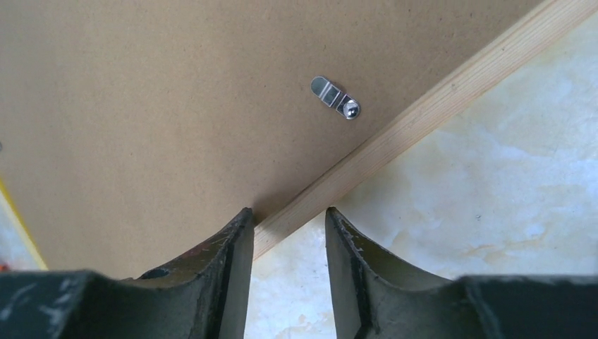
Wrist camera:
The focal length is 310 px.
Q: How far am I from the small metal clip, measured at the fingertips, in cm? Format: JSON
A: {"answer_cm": 6.0}
